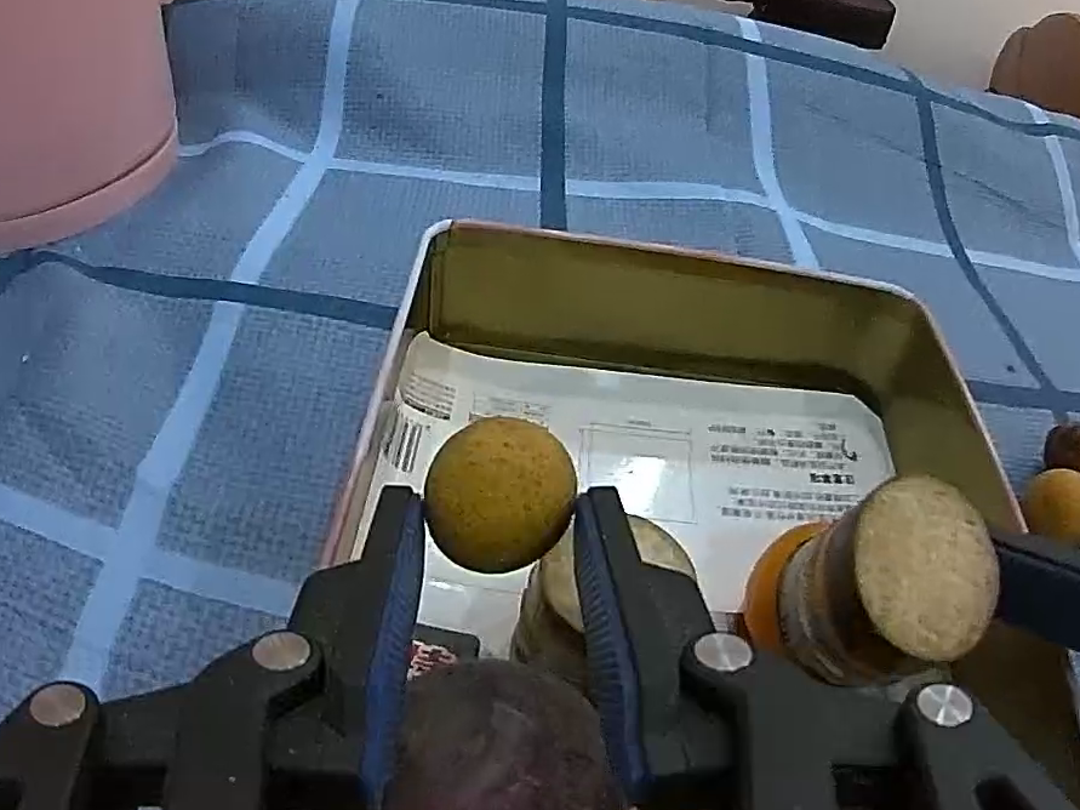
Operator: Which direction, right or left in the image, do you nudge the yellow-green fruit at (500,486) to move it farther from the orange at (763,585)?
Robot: left
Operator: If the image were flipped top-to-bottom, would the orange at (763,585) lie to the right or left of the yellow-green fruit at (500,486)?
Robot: right
